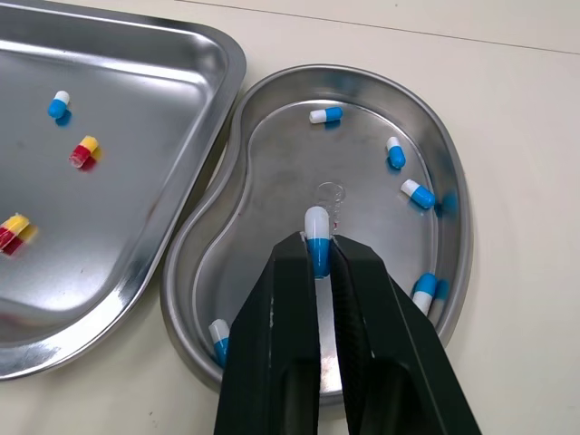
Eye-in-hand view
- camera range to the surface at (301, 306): 7 cm
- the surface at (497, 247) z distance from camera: 16 cm
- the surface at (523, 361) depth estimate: 14 cm
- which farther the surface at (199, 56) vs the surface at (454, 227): the surface at (199, 56)
